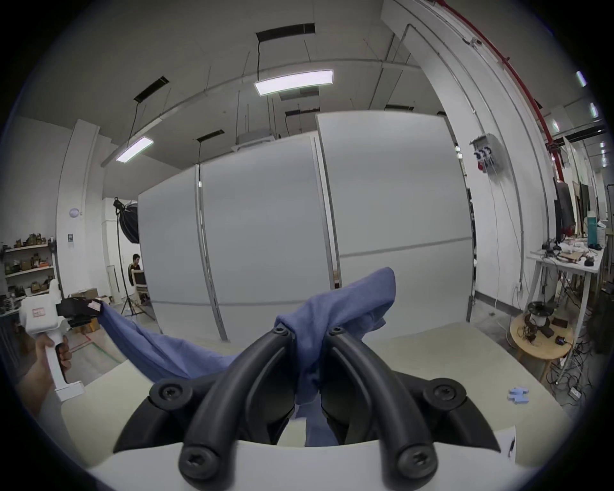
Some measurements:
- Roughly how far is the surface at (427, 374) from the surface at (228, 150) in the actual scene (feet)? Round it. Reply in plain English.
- Straight line: 30 feet.
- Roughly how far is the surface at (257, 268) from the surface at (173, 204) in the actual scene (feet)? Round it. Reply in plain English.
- Straight line: 3 feet.
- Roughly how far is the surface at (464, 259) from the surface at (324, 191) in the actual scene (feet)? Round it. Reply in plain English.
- Straight line: 4 feet.
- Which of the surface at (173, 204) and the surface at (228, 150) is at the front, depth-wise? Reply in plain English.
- The surface at (173, 204).
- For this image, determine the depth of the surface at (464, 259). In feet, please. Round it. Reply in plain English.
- It's 4 feet away.
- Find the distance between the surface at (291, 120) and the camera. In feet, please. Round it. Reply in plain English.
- Depth: 19 feet.
